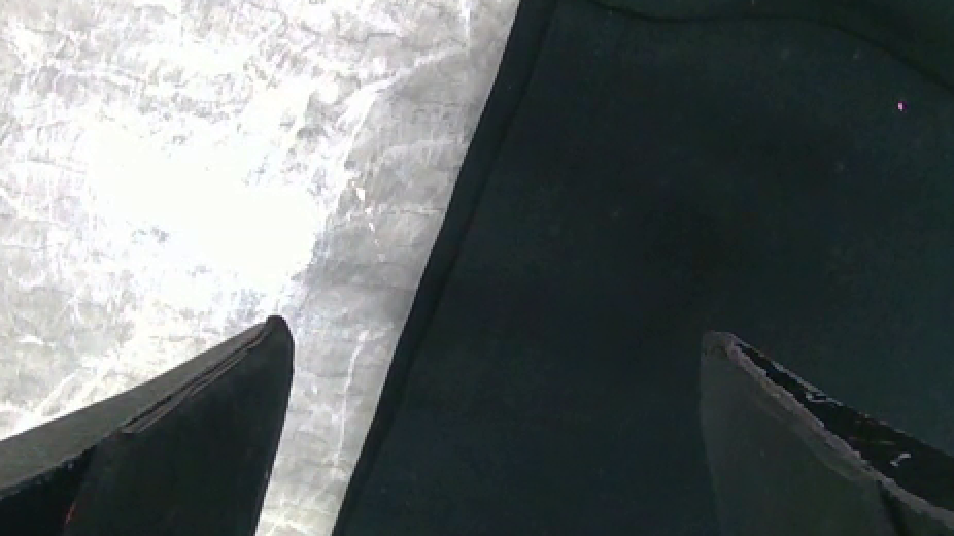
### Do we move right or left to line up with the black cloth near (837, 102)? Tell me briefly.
Right, judging by the image.

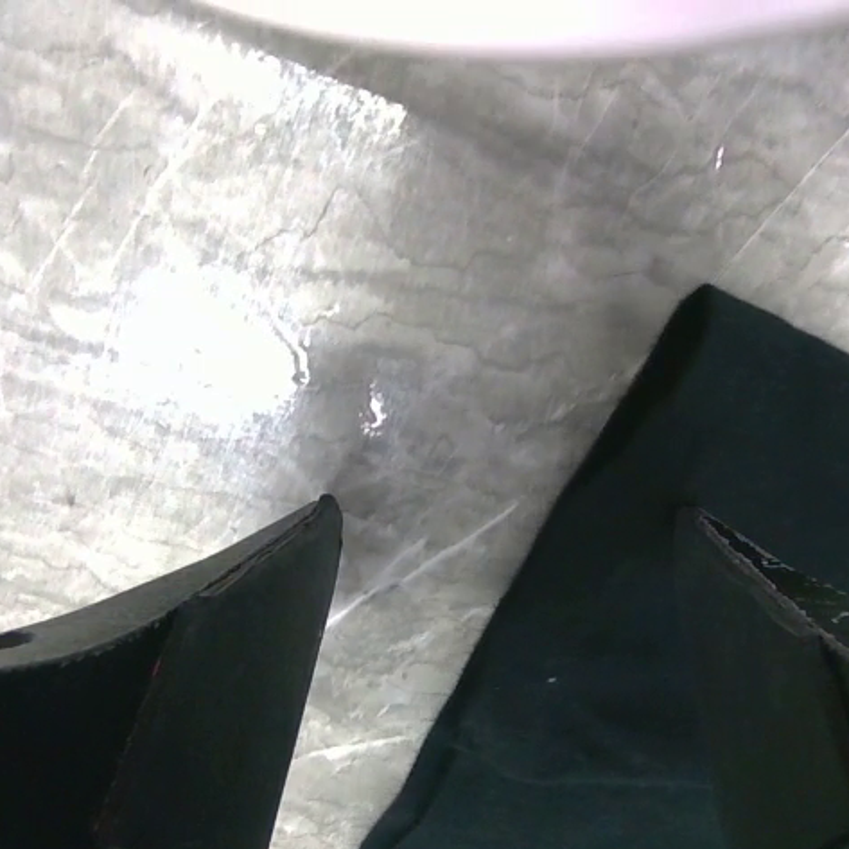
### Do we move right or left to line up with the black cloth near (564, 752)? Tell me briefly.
Right, judging by the image.

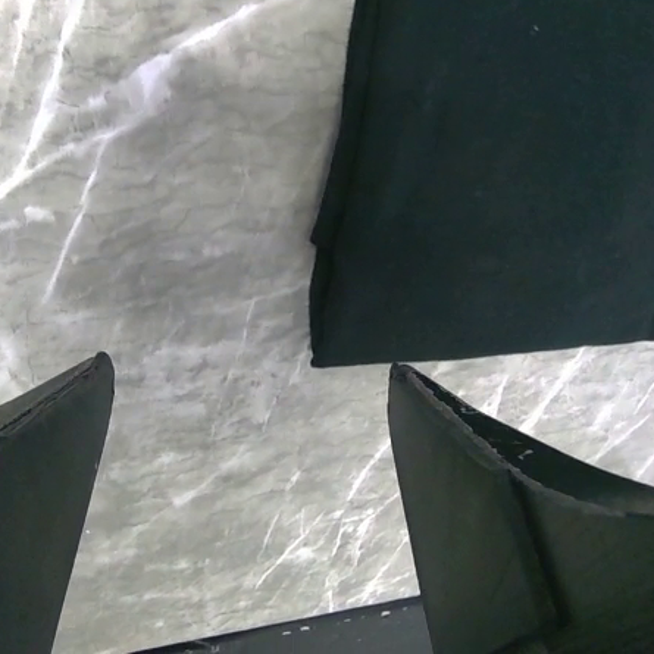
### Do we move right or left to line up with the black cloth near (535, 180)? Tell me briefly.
Right, judging by the image.

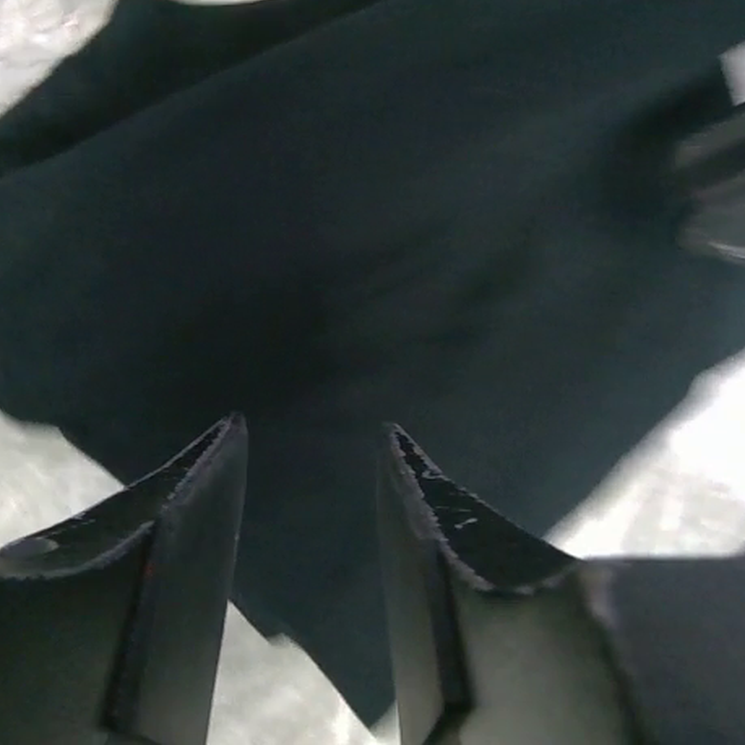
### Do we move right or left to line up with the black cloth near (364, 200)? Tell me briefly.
Right, judging by the image.

